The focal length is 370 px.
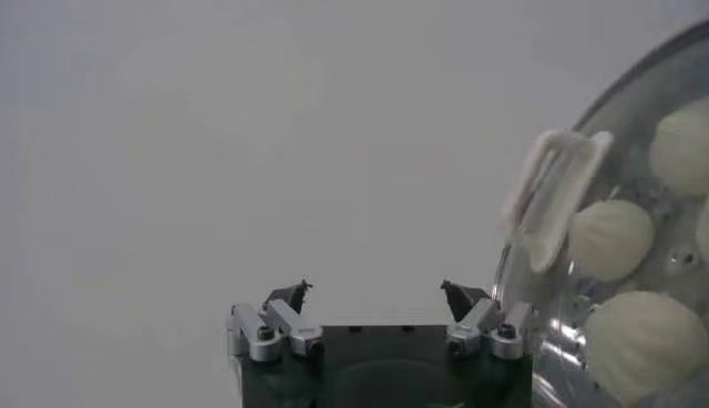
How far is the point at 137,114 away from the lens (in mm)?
556

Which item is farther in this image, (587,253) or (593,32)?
(593,32)

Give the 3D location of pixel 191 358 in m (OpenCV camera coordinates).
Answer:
(-0.260, 0.240, 0.568)

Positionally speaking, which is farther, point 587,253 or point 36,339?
point 36,339

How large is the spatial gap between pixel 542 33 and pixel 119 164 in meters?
0.691

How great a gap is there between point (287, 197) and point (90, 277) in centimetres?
33.2

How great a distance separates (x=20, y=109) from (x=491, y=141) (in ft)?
2.372

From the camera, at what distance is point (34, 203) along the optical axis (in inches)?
21.81

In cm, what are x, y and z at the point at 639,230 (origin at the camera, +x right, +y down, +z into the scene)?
(23.6, 2.0, 30.0)

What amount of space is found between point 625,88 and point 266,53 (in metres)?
0.463

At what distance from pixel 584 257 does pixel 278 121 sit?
436 millimetres

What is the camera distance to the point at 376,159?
55.7 centimetres

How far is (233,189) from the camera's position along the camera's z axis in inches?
22.04

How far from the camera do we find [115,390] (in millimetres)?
568

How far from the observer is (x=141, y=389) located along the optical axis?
0.569 meters

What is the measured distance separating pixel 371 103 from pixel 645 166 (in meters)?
0.352

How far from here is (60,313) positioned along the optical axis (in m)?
0.561

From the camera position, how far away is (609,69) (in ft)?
1.864

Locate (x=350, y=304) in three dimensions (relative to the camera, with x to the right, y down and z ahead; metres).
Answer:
(-0.009, 0.153, 0.564)

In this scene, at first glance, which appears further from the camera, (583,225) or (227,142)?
(227,142)

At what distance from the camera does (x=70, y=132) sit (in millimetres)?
555
